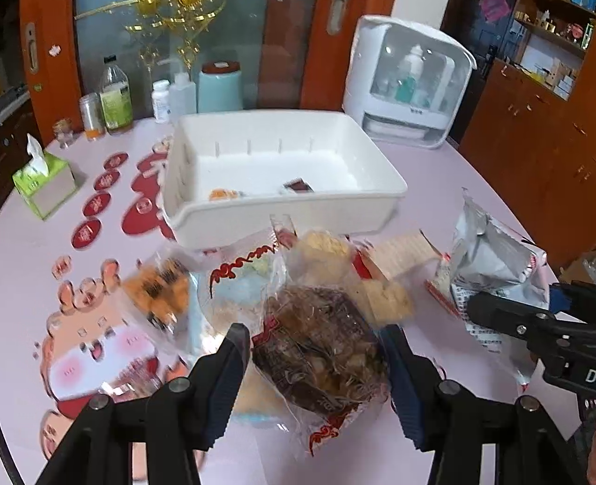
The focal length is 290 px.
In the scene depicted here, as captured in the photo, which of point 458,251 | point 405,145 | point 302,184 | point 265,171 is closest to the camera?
point 458,251

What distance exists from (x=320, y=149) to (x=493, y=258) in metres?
0.478

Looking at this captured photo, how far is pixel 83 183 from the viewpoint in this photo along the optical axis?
1.423 feet

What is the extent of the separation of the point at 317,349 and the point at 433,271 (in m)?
0.349

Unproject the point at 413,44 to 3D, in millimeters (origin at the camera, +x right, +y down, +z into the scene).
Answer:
(251, -449, 494)

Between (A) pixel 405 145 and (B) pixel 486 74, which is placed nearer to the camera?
(A) pixel 405 145

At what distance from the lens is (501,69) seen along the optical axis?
1.430 metres

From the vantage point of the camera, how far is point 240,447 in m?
0.214

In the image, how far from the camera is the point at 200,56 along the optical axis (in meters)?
0.573

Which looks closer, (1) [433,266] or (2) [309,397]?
(2) [309,397]

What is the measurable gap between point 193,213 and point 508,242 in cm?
29.0

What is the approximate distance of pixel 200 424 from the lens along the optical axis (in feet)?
0.208

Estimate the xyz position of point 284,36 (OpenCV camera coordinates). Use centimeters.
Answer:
(-4.0, -51.7, 58.7)

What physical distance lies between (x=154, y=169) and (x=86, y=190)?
141mm

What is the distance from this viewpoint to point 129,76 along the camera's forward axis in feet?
1.814

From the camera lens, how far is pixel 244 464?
0.666ft

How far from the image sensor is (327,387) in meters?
0.091
